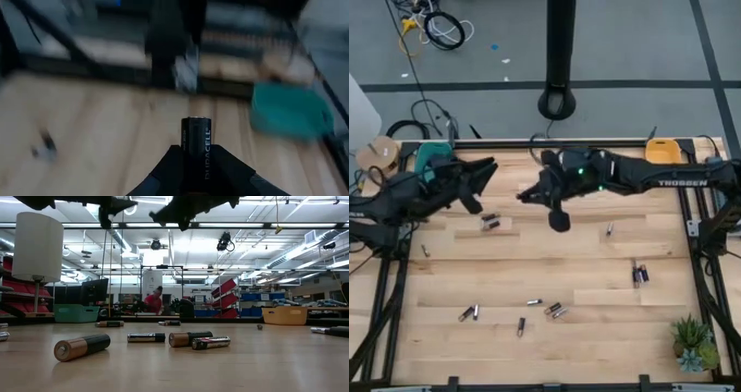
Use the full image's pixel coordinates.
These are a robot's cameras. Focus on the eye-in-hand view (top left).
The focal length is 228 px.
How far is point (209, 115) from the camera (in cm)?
50.1
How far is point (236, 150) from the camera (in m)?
0.44
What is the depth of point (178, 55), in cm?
48.5
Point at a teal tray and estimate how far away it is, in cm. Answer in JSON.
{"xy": [292, 110], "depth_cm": 51.9}
